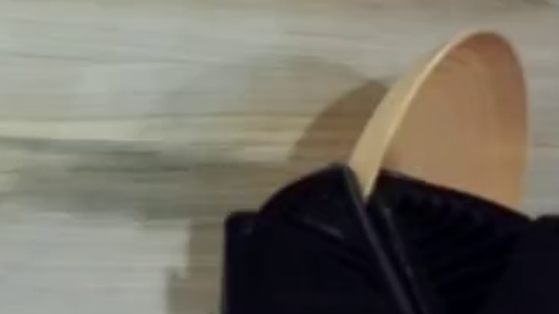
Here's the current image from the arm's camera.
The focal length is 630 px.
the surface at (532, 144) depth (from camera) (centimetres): 39
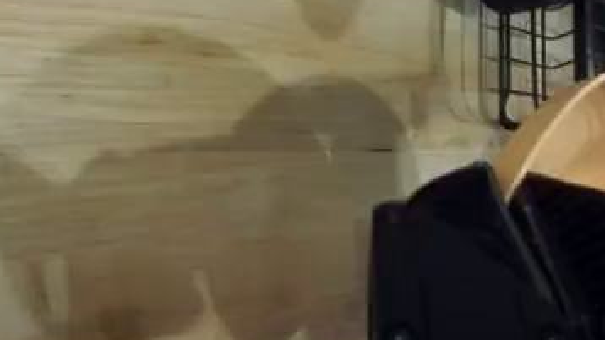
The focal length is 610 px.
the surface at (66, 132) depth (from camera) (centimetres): 29
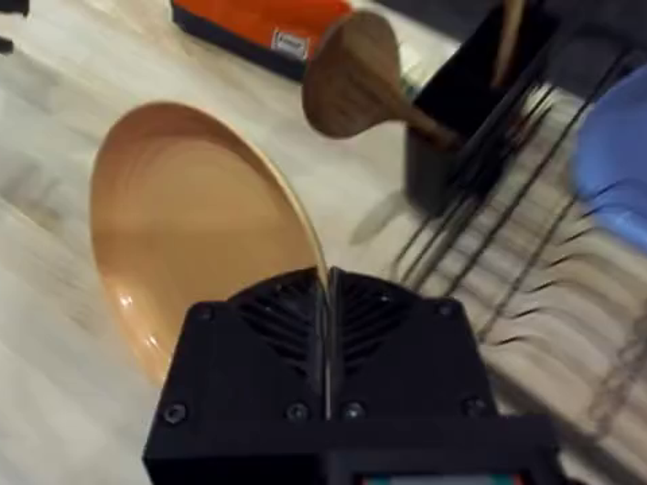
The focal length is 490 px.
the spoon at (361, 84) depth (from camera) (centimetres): 28
